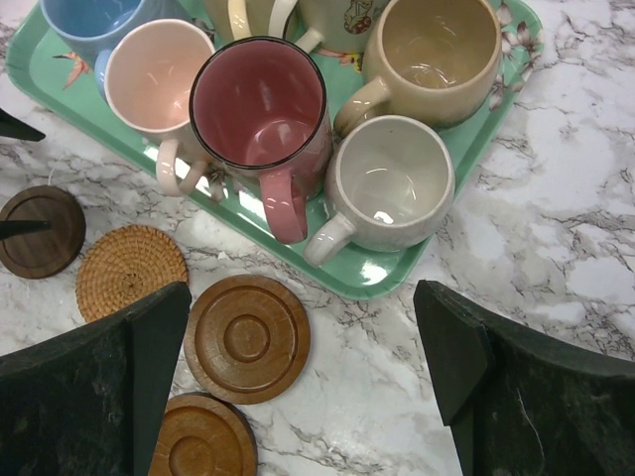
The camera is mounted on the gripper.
Given the gripper's current pointing direction, how far ahead of the fingertips is the tan coaster at pixel 135,260?
Answer: roughly 13.4 cm
Given the gripper's current pointing direction, how far ahead of the fingertips is the pink cup at pixel 259,111?
Answer: roughly 20.1 cm
how much left or right till im lined up with the pink cup at pixel 259,111
Answer: left: 3.9 cm
Tell me how far into the scene the blue cup at pixel 91,25 sits, measured from the camera.
Answer: roughly 33.3 cm
Which way must you shift to be aligned with the blue cup at pixel 91,25: left or right?
Answer: left
